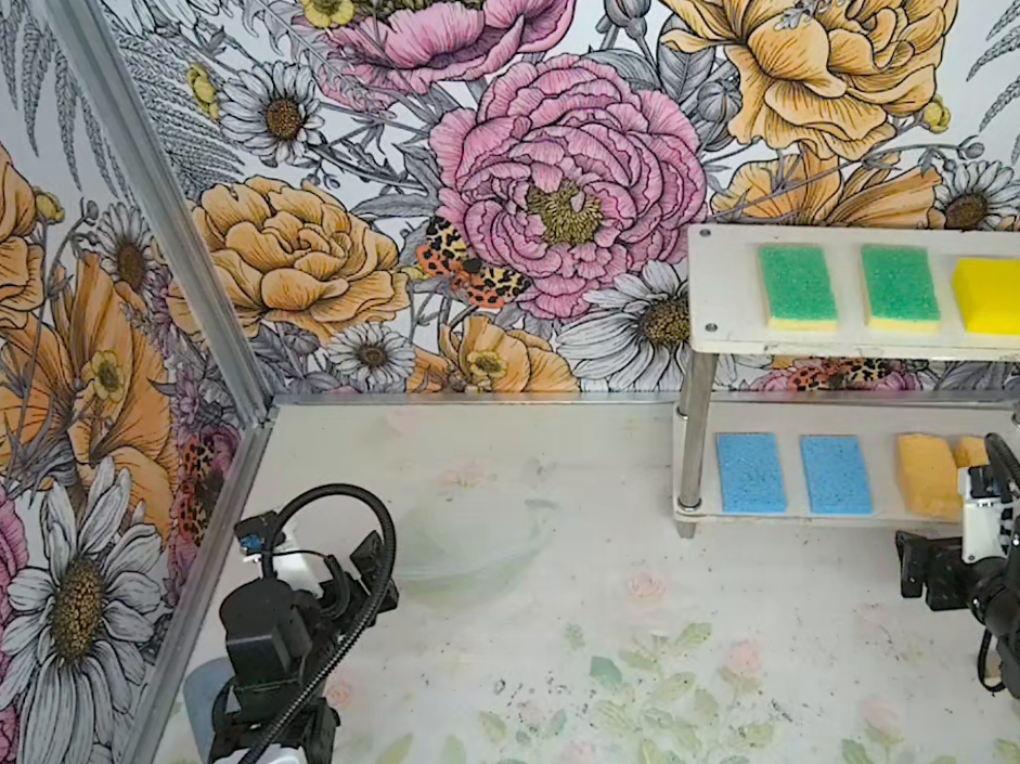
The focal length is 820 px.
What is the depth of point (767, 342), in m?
0.81
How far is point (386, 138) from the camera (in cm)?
98.4
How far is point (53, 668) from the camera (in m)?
0.83
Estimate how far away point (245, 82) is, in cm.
92.9
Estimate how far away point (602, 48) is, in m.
0.91
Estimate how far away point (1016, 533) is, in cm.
68.5
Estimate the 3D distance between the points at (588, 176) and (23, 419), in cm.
66.1
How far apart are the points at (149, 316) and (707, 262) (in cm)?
68.2
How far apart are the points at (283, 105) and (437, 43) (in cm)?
19.9
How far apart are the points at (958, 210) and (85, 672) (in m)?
1.16
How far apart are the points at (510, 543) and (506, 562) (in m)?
0.03
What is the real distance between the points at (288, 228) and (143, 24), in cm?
26.2
